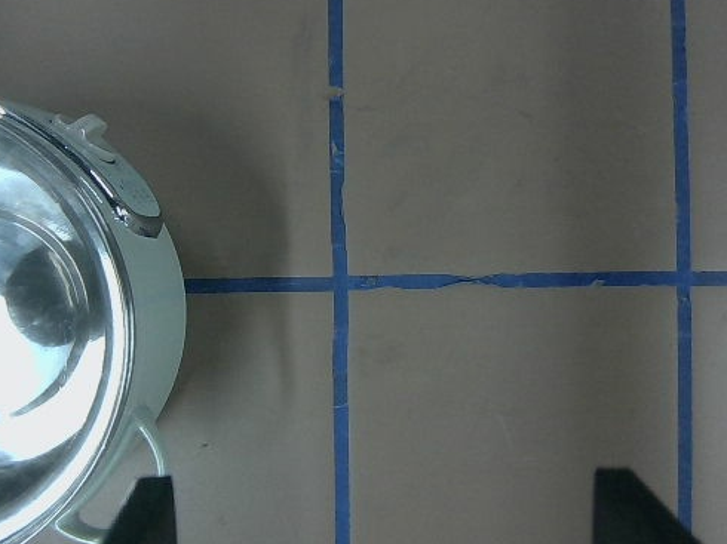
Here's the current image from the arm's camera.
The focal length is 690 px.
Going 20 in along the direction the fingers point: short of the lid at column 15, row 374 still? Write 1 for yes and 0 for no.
0
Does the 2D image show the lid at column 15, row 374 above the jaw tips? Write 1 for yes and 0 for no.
1
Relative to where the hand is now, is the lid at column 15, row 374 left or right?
left
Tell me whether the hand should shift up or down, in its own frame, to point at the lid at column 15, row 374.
down
